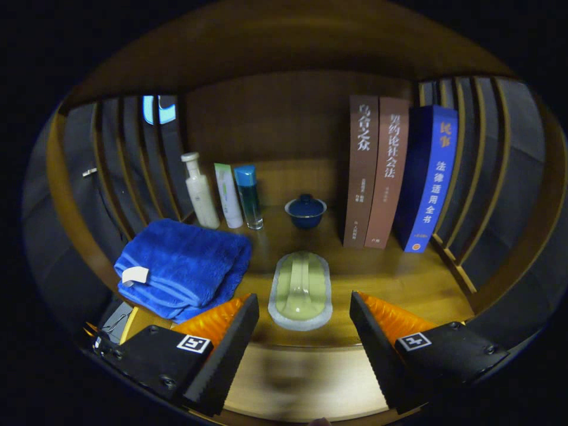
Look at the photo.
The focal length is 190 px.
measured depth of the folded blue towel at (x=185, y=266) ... 0.215 meters
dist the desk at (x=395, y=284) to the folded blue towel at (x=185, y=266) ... 0.284 meters
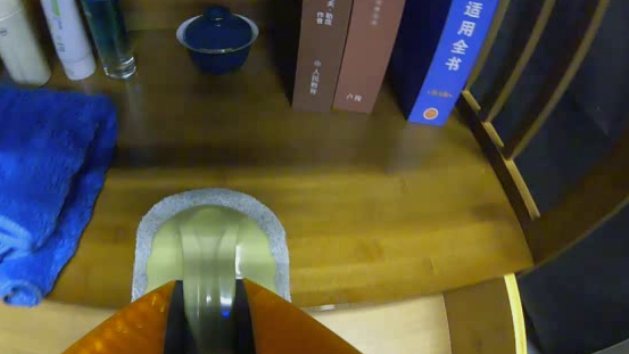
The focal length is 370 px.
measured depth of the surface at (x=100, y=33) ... 0.268 meters
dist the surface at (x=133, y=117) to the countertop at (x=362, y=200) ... 0.209 meters
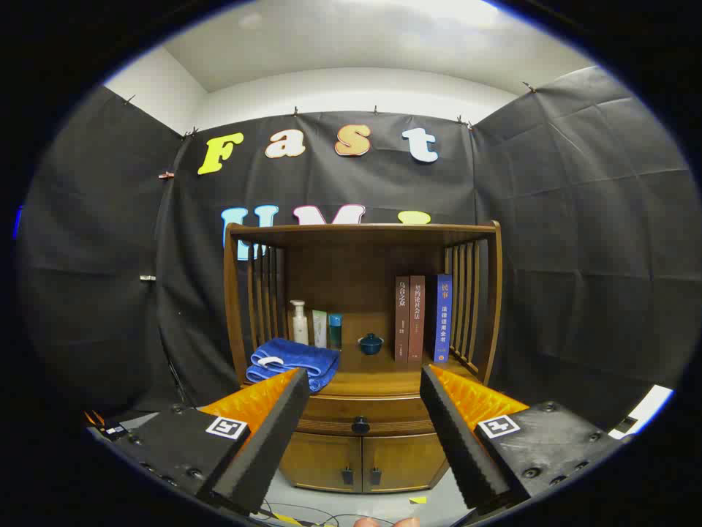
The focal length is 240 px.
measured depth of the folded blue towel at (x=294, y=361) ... 0.483 meters
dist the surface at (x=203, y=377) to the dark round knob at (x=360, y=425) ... 1.188 meters
